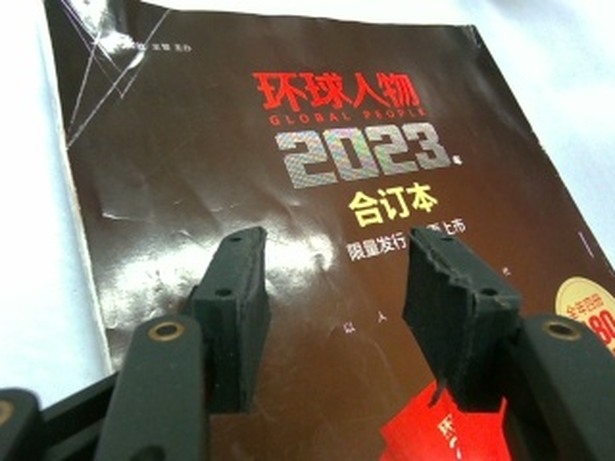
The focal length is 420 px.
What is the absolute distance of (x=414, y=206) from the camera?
0.538 feet

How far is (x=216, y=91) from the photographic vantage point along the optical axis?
148 mm

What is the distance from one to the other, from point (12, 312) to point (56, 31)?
0.285 feet

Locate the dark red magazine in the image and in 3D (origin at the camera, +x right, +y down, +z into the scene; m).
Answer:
[319,202], at (0.004, -0.010, 0.147)

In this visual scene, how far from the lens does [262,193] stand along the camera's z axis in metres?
0.140

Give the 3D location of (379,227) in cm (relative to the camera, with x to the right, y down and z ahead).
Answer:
(2.6, -0.1, 15.3)

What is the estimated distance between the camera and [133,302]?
4.32 inches

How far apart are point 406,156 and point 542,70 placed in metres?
0.153

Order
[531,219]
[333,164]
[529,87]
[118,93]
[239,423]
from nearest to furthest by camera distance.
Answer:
[239,423]
[118,93]
[333,164]
[531,219]
[529,87]

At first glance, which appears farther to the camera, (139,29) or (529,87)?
(529,87)

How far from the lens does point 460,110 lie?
200 millimetres

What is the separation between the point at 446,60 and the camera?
0.697ft

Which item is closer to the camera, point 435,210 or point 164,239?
point 164,239

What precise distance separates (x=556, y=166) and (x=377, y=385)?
165 millimetres

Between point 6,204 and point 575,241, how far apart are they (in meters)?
0.223

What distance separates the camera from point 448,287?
80 mm

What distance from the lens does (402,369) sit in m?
0.133

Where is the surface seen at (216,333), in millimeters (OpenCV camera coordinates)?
(-16, 18, 71)
